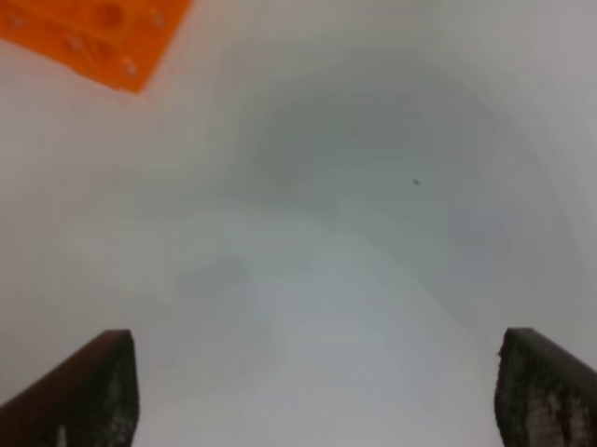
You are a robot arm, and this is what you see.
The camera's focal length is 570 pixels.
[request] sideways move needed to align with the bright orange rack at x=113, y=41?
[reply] Left by 9.1 cm
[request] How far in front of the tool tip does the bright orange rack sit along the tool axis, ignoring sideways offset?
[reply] Roughly 20.6 cm
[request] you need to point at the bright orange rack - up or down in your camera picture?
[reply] Up
